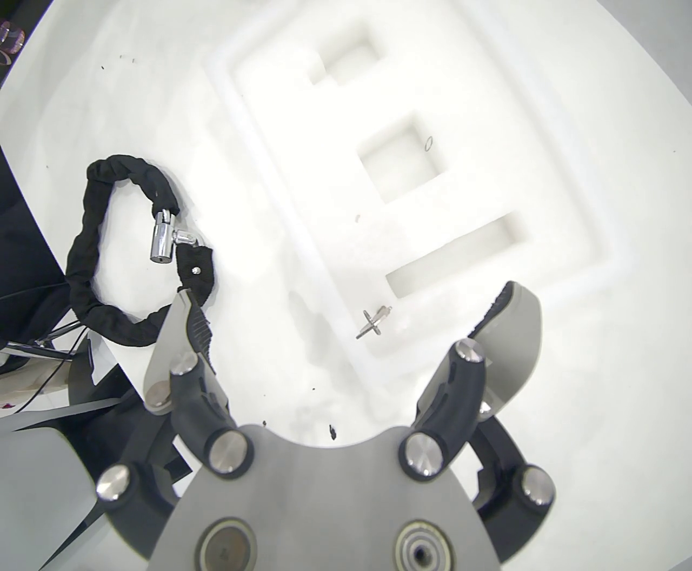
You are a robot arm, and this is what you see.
<question>Depth check: which is nearer the camera, the foam tray at 281,179 or the spot at 259,290?
A) the foam tray at 281,179
B) the spot at 259,290</question>
<answer>A</answer>
<question>Depth check: which is nearer the camera, the spot at 489,259 or the chrome cylinder at 161,243?
A) the chrome cylinder at 161,243
B) the spot at 489,259</question>
<answer>B</answer>
<question>Depth check: which is nearer the camera, the spot at 308,264 or the spot at 363,114?
A) the spot at 363,114
B) the spot at 308,264</question>
<answer>A</answer>
